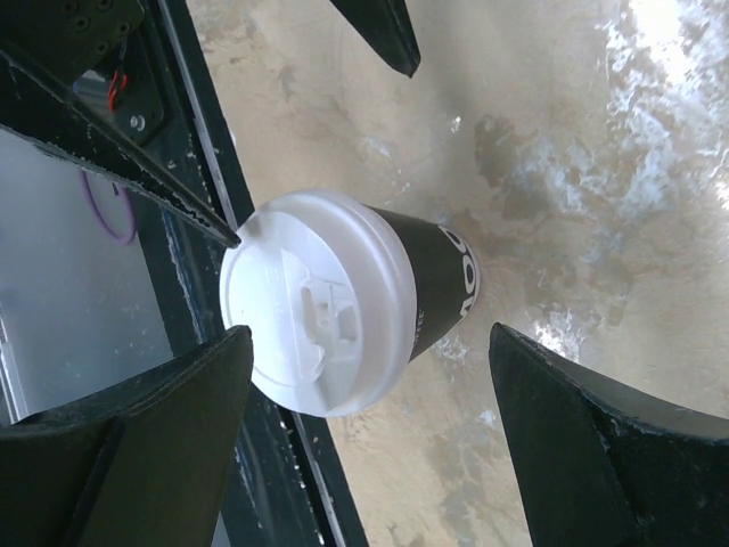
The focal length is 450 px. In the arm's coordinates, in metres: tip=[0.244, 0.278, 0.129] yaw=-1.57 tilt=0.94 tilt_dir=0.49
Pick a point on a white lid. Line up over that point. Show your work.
White lid: pixel (317, 278)
Spot straight below the gripper: (369, 334)
Gap right in the picture ≈ -0.017 m
Gap up in the picture ≈ 0.018 m
Picture right, in the arm's axes = (cos(yaw), sin(yaw)) = (cos(-1.57), sin(-1.57)) = (0.001, -1.000)
Picture up, in the arm's axes = (-sin(yaw), cos(yaw)) = (1.000, 0.001)
Move = gap right × picture right + gap up × picture up = -0.017 × (0.001, -1.000) + 0.018 × (1.000, 0.001) = (0.018, 0.017) m
Goal = tip + move = (0.244, 0.278) + (0.018, 0.017) = (0.262, 0.295) m
Length of the move = √(0.018² + 0.017²) = 0.025 m
Lined up before moving (within 0.02 m)? 0.025 ≥ 0.02, so no
